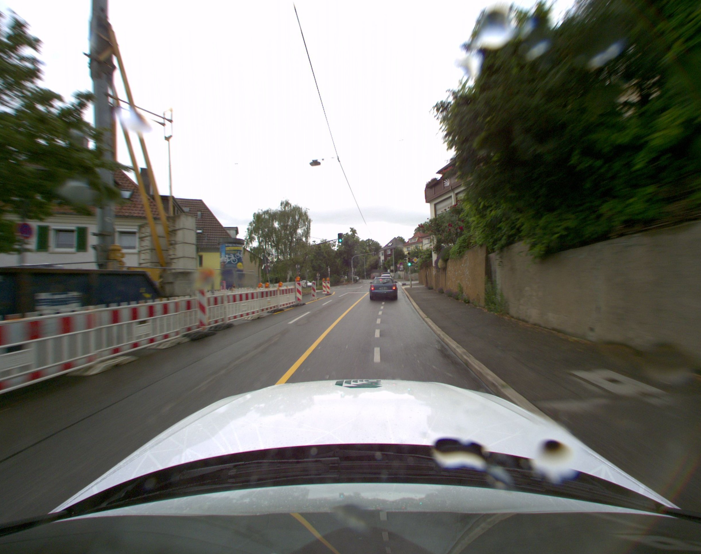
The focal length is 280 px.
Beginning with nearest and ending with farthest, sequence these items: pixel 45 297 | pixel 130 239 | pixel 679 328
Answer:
pixel 679 328 < pixel 45 297 < pixel 130 239

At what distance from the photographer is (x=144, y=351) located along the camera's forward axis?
19.7ft

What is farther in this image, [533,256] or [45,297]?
[533,256]

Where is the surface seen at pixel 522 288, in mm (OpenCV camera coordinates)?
(4721, 326, 7602)

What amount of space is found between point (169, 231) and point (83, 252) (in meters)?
9.06

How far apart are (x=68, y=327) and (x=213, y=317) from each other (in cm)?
403

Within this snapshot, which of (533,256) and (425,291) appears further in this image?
(425,291)

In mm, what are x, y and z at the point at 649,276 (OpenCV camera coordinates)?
(4400, -8, 4046)

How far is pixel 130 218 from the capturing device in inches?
680

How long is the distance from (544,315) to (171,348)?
8789mm

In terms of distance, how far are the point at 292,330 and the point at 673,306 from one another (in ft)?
24.5

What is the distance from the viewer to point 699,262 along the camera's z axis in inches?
135

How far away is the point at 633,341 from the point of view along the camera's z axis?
4.29 meters

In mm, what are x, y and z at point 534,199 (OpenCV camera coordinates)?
(4556, -1887, 6837)

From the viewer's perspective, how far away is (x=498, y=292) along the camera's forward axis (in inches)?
353

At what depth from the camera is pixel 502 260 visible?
894 centimetres

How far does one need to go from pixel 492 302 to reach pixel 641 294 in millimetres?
5360

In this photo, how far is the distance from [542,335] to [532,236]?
2119 mm

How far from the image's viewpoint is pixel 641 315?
4.16 m

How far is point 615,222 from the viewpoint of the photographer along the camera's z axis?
16.1 ft

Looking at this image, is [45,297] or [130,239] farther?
[130,239]

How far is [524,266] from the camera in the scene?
7.54 m

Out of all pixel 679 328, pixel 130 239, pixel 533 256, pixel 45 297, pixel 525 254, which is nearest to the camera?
pixel 679 328
